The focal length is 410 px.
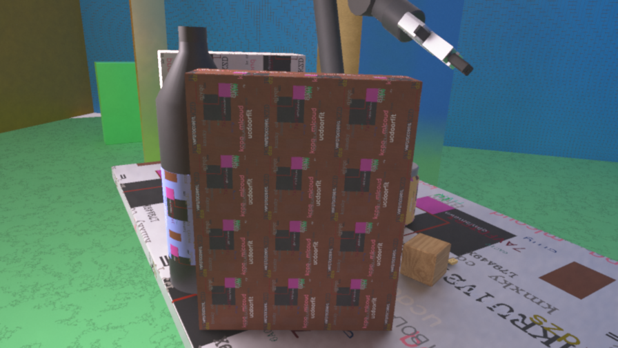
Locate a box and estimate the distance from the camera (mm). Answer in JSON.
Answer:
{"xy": [299, 196], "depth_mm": 395}

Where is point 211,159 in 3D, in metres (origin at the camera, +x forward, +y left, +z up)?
(0.380, 0.091, 0.014)

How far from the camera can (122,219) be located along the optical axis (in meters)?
2.08

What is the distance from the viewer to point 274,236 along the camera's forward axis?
16.07 inches

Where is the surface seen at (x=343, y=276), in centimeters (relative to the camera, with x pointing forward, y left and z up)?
(42.6, -3.6, -10.7)

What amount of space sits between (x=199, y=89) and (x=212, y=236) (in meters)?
0.14

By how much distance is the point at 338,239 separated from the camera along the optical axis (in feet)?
1.35

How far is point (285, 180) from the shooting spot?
39.0 centimetres

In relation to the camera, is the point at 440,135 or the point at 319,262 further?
the point at 440,135

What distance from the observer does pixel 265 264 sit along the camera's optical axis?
418 millimetres

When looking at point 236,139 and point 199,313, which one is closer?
point 236,139

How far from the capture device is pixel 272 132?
0.37 m

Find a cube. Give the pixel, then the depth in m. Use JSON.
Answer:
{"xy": [425, 259], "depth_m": 0.531}

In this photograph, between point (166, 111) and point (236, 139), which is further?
point (166, 111)

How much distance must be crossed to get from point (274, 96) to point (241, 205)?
0.11 metres

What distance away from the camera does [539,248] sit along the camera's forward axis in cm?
65.0

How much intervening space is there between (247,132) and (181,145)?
10.7 centimetres

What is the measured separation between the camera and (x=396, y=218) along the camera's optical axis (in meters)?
0.41

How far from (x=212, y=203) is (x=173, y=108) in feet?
0.38
